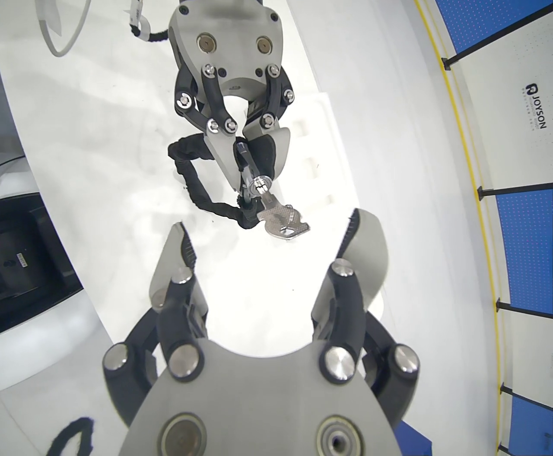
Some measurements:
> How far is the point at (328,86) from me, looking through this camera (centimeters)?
About 132cm
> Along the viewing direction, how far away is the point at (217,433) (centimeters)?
About 4cm
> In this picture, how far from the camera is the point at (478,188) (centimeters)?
About 218cm
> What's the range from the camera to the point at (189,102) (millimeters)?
About 138mm
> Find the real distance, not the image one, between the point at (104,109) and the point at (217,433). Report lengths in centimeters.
About 46cm
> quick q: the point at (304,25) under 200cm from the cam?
Yep
